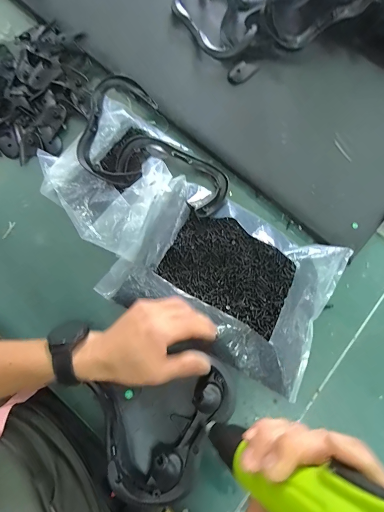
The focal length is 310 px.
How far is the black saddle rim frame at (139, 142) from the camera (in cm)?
49.1
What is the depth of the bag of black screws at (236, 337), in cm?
45.0
